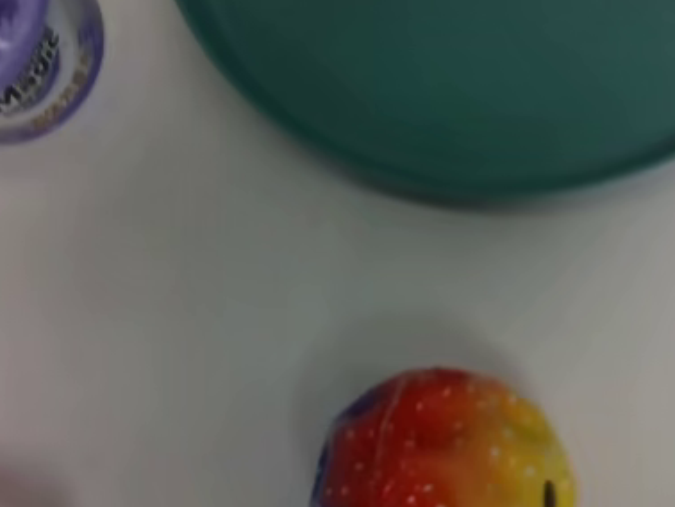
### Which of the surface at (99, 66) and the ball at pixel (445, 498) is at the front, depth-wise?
The ball at pixel (445, 498)

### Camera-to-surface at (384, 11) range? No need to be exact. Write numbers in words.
Three hundred fifty-nine millimetres

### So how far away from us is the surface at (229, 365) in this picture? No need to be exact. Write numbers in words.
Three hundred thirty-eight millimetres

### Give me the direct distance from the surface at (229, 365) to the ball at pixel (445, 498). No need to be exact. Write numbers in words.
One hundred eight millimetres

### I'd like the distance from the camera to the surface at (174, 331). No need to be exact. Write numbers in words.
Three hundred forty-six millimetres

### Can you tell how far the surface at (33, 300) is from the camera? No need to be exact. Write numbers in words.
Three hundred sixty millimetres

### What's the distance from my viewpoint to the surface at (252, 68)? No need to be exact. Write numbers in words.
Three hundred sixty-two millimetres

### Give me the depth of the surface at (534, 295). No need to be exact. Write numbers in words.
Three hundred twenty-two millimetres

